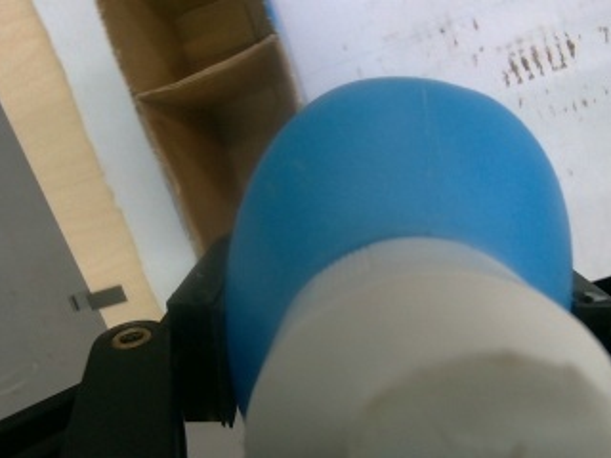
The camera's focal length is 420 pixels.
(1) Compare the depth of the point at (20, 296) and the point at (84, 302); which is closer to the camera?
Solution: point at (84, 302)
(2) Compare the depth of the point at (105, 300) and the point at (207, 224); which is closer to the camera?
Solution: point at (207, 224)
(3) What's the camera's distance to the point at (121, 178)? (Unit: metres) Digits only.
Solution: 0.452
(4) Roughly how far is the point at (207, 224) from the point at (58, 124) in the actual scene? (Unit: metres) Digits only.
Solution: 0.267
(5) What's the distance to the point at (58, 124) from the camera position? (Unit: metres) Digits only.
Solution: 0.457
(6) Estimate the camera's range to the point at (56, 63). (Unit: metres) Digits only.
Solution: 0.439
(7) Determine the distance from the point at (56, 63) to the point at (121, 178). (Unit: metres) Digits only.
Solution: 0.132
